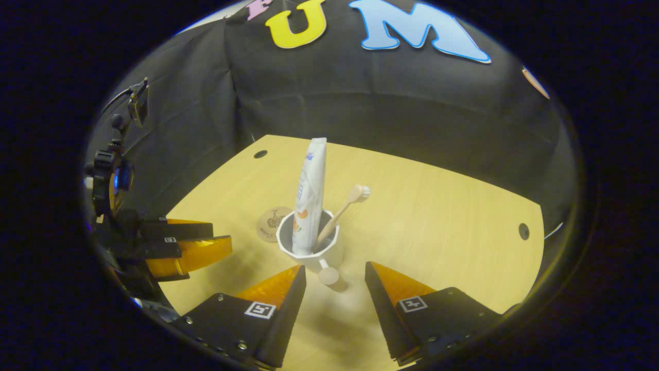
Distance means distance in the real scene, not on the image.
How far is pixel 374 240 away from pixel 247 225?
0.910 feet

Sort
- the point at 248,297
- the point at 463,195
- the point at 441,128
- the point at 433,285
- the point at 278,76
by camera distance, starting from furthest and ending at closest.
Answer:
the point at 278,76 → the point at 441,128 → the point at 463,195 → the point at 433,285 → the point at 248,297

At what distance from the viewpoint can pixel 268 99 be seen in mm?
659

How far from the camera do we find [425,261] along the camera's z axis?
0.22 meters

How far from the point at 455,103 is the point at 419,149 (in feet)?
0.68

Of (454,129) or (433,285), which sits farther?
(454,129)

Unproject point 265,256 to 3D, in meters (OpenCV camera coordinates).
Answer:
(-0.124, 0.146, 0.277)

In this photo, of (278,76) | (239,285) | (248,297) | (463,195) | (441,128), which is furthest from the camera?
(278,76)

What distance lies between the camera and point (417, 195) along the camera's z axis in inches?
13.14

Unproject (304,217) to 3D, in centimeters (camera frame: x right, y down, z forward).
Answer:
(-2.9, 3.4, 17.6)

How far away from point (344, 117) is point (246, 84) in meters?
0.66

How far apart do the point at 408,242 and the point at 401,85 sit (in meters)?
0.44

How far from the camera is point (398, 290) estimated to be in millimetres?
83

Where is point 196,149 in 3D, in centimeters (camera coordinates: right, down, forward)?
(-86.6, -29.8, 77.2)

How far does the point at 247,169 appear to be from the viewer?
0.53m

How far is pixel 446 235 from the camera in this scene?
24.3 centimetres

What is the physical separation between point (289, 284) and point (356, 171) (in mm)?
371

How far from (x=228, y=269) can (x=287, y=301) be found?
0.28 metres

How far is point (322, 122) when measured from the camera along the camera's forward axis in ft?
1.96

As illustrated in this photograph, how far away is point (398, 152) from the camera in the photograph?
19.59 inches

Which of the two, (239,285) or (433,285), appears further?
(239,285)

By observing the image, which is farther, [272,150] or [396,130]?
[272,150]

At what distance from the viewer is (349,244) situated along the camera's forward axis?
0.28 metres
